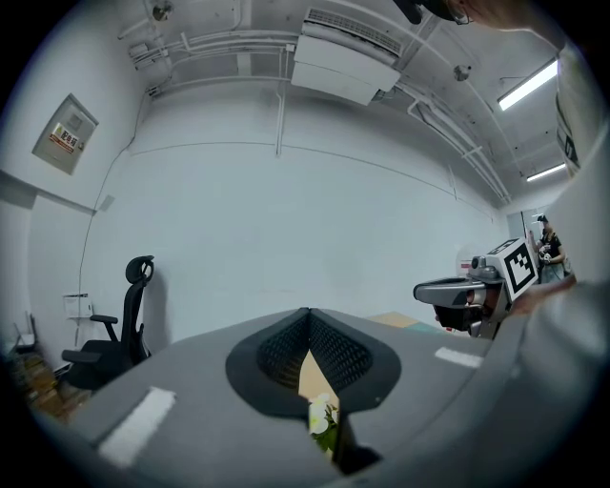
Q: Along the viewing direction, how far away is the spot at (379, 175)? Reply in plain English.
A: Its depth is about 1.18 m.
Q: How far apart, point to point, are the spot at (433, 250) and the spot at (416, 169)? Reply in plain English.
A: Best guess: 0.94 m.
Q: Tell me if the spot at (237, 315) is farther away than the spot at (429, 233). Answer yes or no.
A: no
